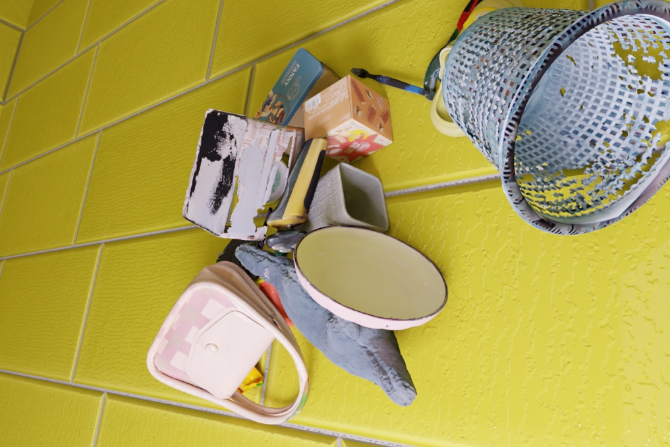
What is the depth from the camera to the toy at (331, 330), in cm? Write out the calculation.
Edges: (236, 257), (413, 383)
Real size across the line of sight ~ 27.9 cm
Apparent size = sqrt((413 - 236)**2 + (383 - 257)**2) = 217 px
Focal length ~ 600 px
Distance = focal length * real size / apparent size = 600 * 27.9 / 217 = 77.1 cm
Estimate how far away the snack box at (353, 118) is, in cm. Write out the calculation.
Edges: (304, 118), (390, 118)
Real size across the line of sight ~ 12.9 cm
Apparent size = 390 - 304 = 86 px
Distance = focal length * real size / apparent size = 600 * 12.9 / 86 = 90.0 cm
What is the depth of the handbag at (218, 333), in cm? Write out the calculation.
Edges: (164, 320), (308, 393)
Real size across the line of sight ~ 23.1 cm
Apparent size = sqrt((308 - 164)**2 + (393 - 320)**2) = 161 px
Distance = focal length * real size / apparent size = 600 * 23.1 / 161 = 86.1 cm
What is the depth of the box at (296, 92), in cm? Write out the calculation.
Edges: (311, 54), (261, 121)
Real size across the line of sight ~ 14.3 cm
Apparent size = sqrt((311 - 261)**2 + (121 - 54)**2) = 84 px
Distance = focal length * real size / apparent size = 600 * 14.3 / 84 = 102.1 cm
